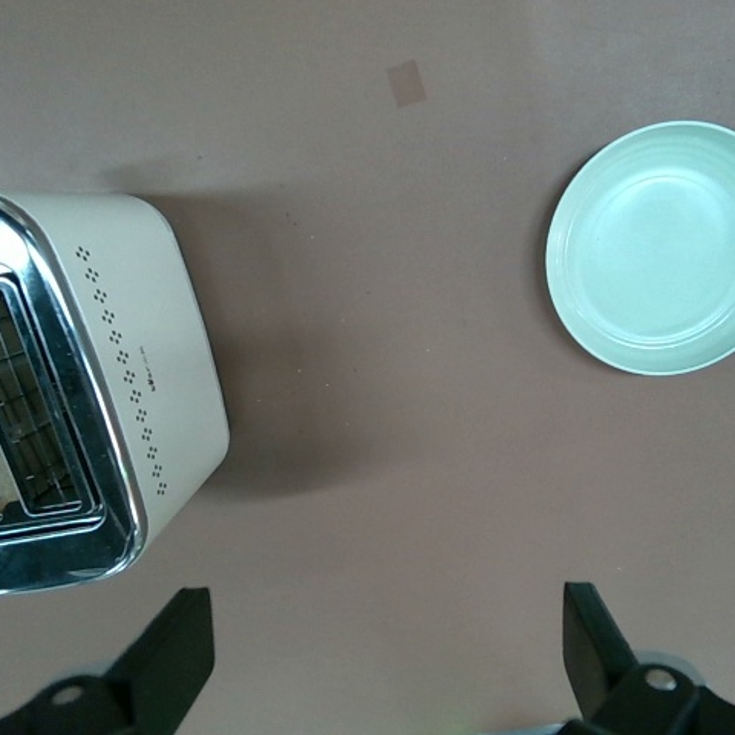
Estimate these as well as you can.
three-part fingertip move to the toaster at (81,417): 7.7in left; 0.8in up; 7.3in forward
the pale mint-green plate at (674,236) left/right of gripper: right
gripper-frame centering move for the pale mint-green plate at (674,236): 8.3in right; 5.7in up
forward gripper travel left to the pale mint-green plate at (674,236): 13.1in
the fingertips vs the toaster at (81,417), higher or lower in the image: lower
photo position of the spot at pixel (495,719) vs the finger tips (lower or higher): lower
